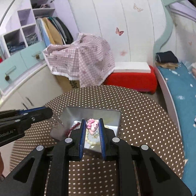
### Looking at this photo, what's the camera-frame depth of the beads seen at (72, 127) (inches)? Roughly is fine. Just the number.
10

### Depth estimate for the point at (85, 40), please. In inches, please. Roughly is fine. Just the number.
45

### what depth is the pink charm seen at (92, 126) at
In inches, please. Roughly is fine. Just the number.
5

